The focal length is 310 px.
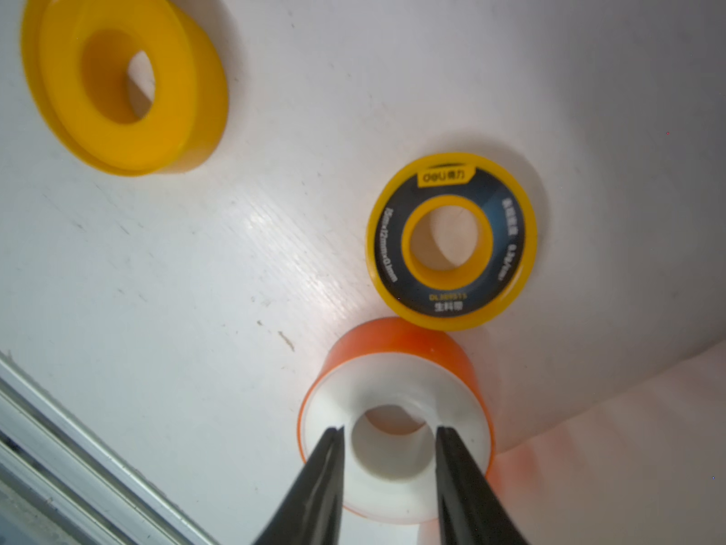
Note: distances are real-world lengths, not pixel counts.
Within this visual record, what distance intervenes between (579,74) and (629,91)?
1.7 cm

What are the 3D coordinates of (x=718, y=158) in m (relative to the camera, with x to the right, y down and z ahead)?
(0.118, -0.035, 0.092)

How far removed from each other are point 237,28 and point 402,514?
0.569ft

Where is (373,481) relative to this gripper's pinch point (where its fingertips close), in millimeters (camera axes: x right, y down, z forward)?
(-3, 23, 20)

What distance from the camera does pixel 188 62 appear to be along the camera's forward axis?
3.75 inches

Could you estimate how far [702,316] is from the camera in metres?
0.106

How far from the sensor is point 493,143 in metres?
0.103

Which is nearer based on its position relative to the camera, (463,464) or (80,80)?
(463,464)

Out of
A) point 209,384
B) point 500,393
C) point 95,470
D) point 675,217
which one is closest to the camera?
point 675,217

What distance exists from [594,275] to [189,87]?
15.0cm

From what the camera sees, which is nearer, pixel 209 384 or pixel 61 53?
pixel 61 53

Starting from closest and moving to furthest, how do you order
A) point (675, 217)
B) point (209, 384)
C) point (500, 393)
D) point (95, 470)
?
point (675, 217) → point (500, 393) → point (209, 384) → point (95, 470)

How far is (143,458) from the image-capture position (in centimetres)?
16.8

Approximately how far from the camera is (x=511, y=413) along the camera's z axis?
129mm

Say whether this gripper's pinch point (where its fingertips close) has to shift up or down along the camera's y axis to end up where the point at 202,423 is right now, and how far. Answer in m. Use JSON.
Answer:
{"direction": "down", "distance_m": 0.019}

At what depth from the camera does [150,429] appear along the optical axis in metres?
0.161

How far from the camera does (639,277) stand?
106 millimetres

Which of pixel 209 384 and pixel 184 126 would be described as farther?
pixel 209 384

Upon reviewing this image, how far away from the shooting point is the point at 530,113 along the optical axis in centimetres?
9.8

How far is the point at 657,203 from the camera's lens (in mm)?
99

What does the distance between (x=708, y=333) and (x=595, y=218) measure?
0.206ft

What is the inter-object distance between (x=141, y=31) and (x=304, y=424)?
12.8 centimetres

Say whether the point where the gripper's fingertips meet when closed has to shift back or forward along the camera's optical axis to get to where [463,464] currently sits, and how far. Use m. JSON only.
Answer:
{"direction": "back", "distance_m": 0.020}

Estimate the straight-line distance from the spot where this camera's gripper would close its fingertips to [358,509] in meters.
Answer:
0.044

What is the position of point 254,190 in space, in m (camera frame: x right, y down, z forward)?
(-0.041, -0.029, 0.120)

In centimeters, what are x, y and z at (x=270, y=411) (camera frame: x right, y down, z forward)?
(-4.3, 6.1, 14.8)

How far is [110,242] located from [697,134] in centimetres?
22.1
